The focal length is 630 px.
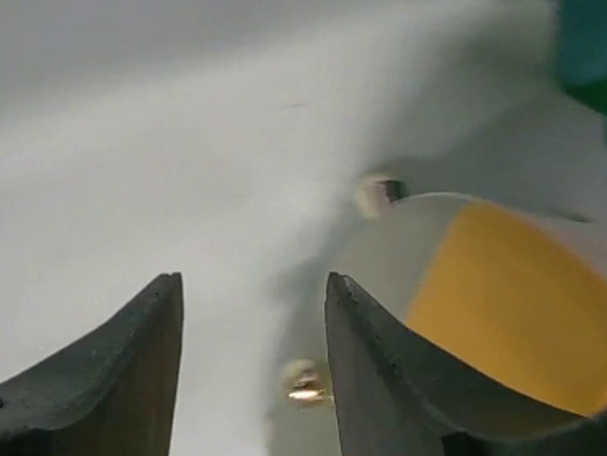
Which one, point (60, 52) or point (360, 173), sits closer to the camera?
point (60, 52)

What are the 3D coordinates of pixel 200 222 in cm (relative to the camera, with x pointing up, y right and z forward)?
(0.3, -4.9, 29.7)

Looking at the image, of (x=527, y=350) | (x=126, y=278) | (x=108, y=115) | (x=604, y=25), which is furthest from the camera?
(x=126, y=278)

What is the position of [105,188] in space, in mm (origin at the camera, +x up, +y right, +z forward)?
(18, -88, 275)

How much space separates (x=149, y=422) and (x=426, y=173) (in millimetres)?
244

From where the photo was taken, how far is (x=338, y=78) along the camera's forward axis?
0.936ft

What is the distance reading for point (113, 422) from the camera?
0.257 ft

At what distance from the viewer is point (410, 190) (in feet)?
1.06

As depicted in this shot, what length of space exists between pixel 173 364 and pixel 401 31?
0.677ft

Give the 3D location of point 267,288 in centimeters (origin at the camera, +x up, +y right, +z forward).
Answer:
(-3.1, -1.9, 32.6)

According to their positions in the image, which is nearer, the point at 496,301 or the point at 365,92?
the point at 496,301

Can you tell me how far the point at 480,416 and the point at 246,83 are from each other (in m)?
0.23

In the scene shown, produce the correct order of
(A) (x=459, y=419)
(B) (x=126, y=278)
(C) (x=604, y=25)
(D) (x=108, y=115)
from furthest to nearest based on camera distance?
(B) (x=126, y=278) → (D) (x=108, y=115) → (C) (x=604, y=25) → (A) (x=459, y=419)

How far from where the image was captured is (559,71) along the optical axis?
0.24 m

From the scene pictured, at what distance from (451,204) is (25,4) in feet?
0.58

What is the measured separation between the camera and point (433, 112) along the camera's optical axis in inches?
12.14

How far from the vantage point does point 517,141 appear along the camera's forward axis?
0.33 m

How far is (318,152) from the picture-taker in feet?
0.98

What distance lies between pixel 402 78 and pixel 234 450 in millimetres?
230

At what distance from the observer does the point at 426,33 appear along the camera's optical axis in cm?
28.9

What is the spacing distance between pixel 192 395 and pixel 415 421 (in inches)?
11.52

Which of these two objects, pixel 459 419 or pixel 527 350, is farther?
pixel 527 350

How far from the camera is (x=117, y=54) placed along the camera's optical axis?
25.1cm
